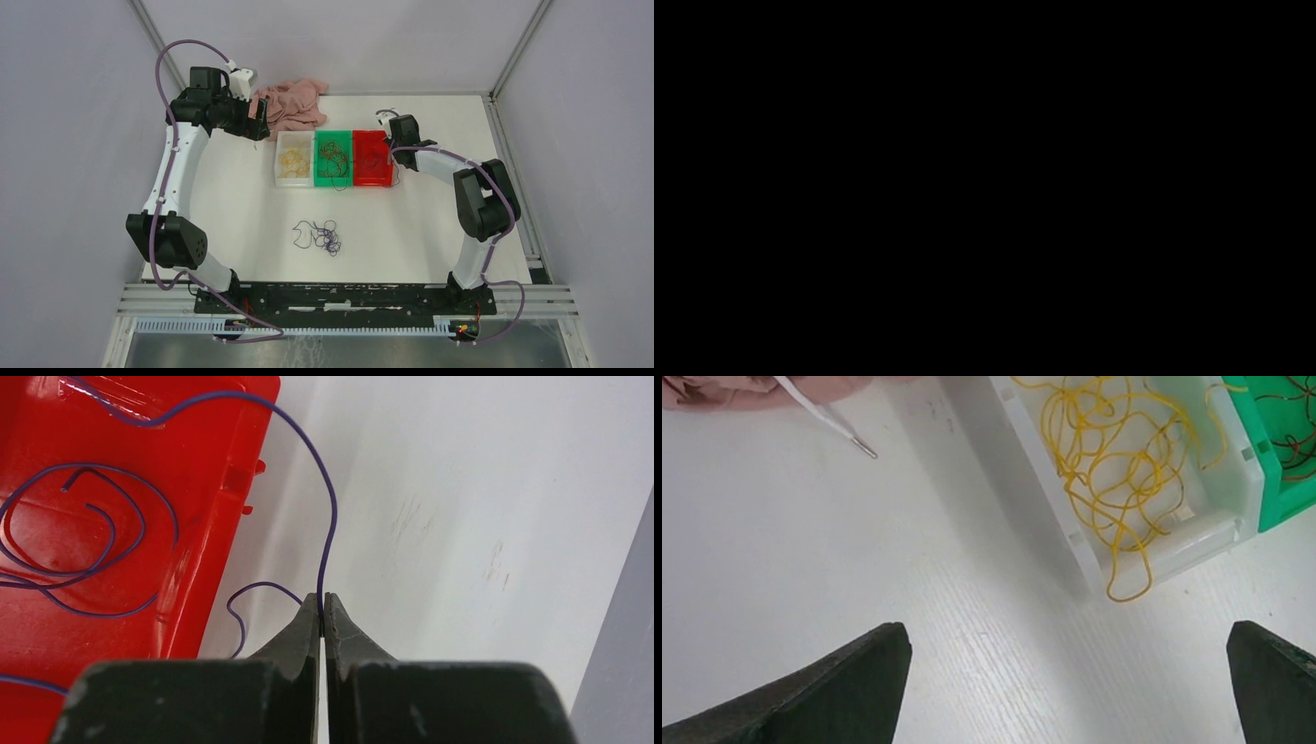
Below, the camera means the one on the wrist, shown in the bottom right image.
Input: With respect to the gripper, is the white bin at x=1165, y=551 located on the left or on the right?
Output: right
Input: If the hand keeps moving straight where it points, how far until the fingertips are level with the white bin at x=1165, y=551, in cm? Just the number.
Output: 15.2
